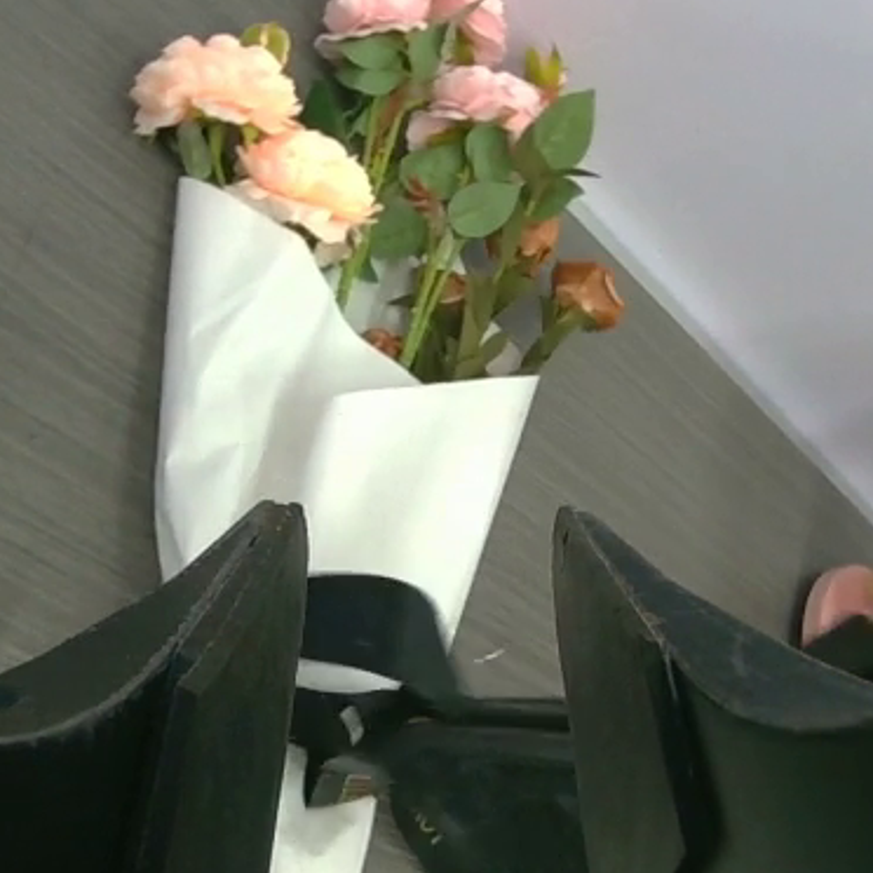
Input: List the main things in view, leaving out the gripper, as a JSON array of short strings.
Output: ["bouquet of flowers", "white wrapping", "black object between the jaws", "pink and black object at the right edge", "grey floor", "white wall"]
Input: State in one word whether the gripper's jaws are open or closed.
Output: Open
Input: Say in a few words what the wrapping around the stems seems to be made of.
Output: White paper or paper-like sheet
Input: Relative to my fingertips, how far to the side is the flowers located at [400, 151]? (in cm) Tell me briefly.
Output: Measured left/right from the fingertips, the flowers located at [400, 151] sits 2.1 cm to the left.
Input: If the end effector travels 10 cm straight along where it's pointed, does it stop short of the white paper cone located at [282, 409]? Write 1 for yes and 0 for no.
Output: 1
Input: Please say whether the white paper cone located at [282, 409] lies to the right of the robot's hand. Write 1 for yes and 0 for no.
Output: 0
